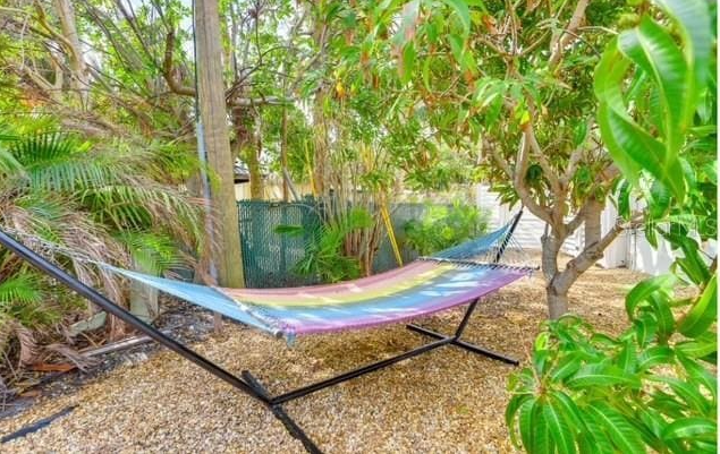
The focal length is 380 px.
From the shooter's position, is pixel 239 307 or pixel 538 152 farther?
pixel 538 152

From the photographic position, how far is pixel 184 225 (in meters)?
2.57

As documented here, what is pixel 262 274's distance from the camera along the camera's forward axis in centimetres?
450

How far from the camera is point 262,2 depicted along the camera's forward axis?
4439mm

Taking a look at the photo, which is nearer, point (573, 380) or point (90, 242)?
point (573, 380)

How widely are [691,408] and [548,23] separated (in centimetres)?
145

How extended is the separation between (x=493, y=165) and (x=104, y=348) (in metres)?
3.21

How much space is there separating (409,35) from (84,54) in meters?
4.91

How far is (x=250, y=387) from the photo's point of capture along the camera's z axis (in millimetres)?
1527

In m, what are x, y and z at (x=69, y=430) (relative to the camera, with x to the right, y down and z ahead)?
(-1.33, 0.93, 1.74)

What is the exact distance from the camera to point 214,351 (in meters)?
2.63

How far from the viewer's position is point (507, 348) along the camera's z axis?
2579mm

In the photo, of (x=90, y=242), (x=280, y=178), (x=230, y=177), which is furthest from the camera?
(x=280, y=178)

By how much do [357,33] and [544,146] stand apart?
65.9 inches

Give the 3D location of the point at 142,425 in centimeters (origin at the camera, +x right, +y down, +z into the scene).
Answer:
(-101, 92, 178)

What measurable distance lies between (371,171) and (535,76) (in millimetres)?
2583

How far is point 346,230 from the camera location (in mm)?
4000

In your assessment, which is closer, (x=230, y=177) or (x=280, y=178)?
(x=230, y=177)

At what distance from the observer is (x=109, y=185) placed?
2345mm

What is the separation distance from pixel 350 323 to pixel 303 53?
12.9 ft

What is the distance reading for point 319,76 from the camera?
239 centimetres

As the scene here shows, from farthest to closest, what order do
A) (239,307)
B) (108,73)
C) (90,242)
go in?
(108,73) → (90,242) → (239,307)

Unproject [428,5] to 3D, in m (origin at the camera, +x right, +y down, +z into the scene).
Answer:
(0.16, -0.51, 0.88)
